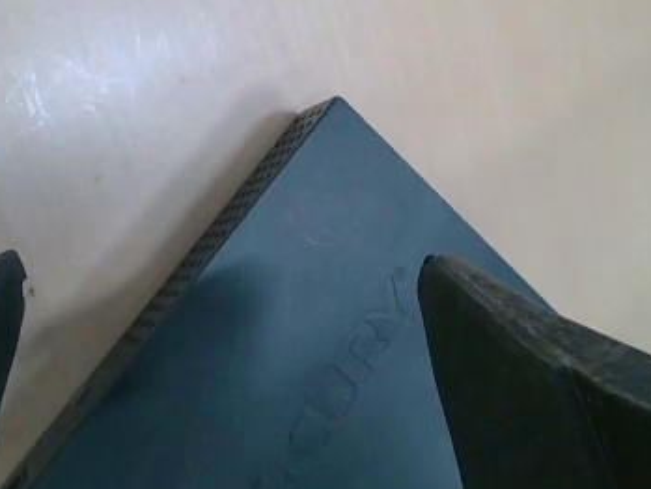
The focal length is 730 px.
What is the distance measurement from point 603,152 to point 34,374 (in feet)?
0.76

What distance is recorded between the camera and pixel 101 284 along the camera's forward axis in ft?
0.60

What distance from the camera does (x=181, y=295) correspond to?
165 millimetres

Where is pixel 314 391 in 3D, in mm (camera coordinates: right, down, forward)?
(-3, 35, 181)

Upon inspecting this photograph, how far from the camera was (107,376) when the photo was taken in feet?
0.55

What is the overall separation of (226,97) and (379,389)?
3.46 inches

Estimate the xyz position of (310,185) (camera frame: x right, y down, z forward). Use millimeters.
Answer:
(-4, -15, 180)

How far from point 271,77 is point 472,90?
8.2 cm

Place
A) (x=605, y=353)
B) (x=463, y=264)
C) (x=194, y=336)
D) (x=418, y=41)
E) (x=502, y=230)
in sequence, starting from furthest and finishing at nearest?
(x=502, y=230) → (x=418, y=41) → (x=194, y=336) → (x=463, y=264) → (x=605, y=353)

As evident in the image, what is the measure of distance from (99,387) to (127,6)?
3.75 inches

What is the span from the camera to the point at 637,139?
0.31 meters

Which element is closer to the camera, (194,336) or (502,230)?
(194,336)

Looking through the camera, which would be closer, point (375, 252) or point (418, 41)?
point (375, 252)

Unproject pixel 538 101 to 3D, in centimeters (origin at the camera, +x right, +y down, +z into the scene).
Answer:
(7.8, -5.3, 27.6)

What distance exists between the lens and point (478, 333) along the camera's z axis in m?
0.12

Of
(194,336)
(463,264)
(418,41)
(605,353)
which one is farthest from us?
(418,41)

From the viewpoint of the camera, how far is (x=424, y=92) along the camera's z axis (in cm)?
24.3

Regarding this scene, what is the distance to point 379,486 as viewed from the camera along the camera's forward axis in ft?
0.63

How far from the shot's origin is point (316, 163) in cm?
18.0

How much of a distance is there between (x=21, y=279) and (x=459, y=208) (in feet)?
0.51

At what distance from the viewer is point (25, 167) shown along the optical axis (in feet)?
0.56

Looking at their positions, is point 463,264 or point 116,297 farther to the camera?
point 116,297

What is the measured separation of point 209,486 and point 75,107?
0.315 feet
